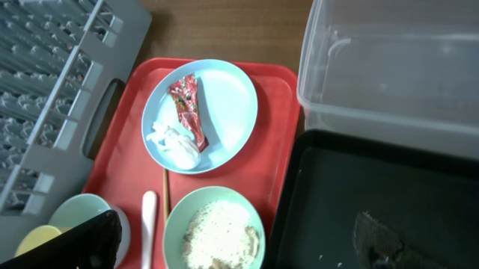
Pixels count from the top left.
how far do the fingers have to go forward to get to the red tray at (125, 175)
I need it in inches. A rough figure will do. 10 in.
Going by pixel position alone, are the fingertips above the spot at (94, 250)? Yes.
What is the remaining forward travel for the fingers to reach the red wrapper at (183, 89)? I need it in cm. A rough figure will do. 31 cm.
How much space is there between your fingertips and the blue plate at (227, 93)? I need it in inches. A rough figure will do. 12 in.
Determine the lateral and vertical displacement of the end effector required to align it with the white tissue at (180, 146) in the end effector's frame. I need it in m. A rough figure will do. Left: 0.08 m / down: 0.09 m.
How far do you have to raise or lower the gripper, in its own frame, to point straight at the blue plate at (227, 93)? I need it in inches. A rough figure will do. Down: 1 in.
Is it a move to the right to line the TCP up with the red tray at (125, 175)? No.
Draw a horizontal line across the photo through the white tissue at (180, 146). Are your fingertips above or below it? Below.
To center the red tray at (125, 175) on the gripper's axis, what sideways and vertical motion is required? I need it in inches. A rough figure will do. Left: 7 in / down: 6 in.
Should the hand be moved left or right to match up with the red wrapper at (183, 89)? Left.
